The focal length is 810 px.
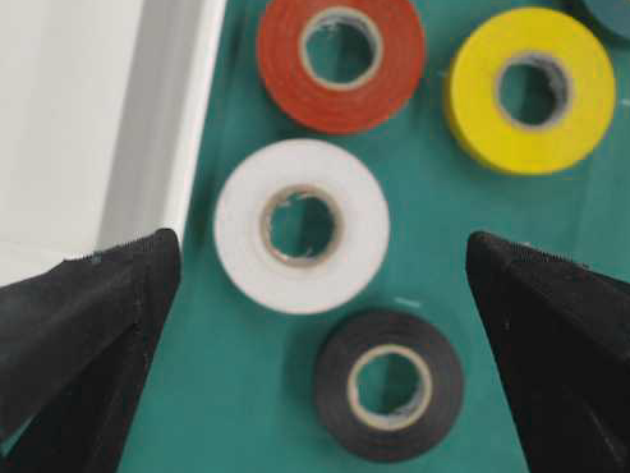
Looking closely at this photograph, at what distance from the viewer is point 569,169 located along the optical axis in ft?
1.28

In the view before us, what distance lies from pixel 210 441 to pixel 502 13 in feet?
0.79

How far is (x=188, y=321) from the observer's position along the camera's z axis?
1.251ft

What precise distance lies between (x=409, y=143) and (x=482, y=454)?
0.502 ft

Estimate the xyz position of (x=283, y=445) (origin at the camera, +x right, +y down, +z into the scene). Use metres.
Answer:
(-0.015, 0.099, 0.387)

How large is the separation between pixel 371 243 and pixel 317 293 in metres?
0.03

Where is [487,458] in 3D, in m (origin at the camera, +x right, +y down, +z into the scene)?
(0.083, 0.107, 0.394)

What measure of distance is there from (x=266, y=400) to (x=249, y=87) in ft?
0.48

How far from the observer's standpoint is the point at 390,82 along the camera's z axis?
1.196ft

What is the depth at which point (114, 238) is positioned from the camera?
381 mm

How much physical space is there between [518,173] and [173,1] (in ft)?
0.59

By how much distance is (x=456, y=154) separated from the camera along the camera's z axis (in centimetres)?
38.8

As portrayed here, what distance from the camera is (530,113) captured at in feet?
1.28

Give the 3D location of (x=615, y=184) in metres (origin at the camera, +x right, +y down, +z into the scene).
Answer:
(0.146, -0.025, 0.394)

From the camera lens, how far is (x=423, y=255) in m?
0.39

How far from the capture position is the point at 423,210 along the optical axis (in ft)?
1.27

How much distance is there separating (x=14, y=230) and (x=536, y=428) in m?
0.30

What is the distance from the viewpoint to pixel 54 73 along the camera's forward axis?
37.7 cm
